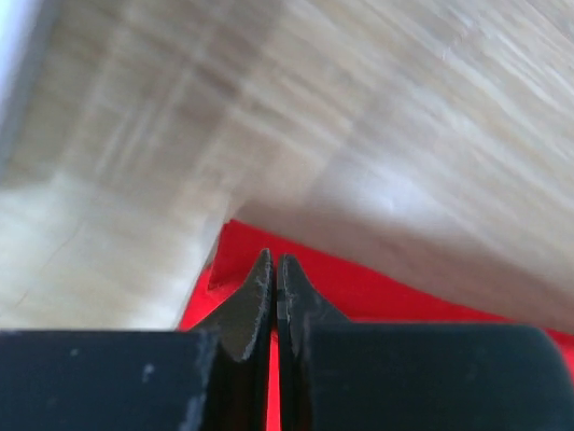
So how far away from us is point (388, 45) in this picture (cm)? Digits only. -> 15.6
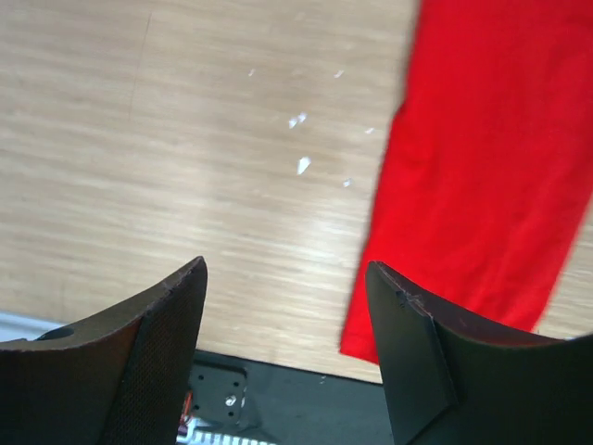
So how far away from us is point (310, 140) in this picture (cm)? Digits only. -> 35.1
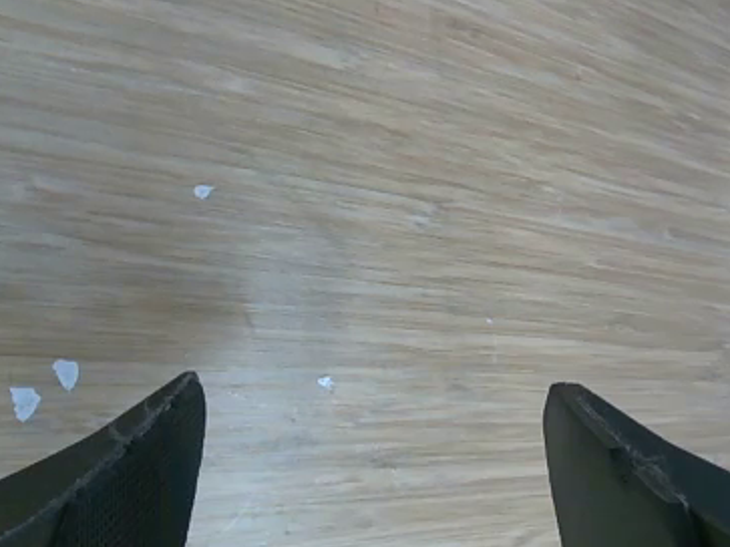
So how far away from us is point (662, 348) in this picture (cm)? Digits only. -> 28.2
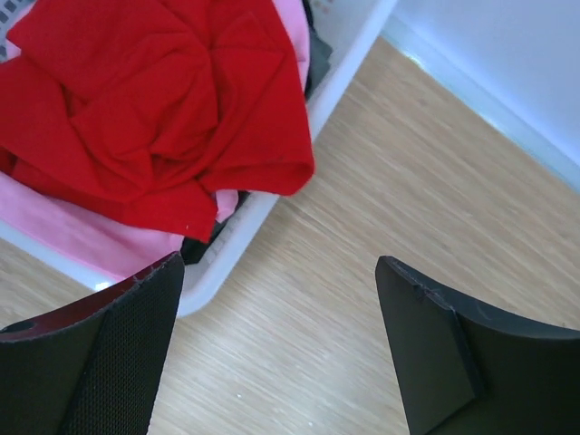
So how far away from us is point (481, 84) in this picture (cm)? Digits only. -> 40.8
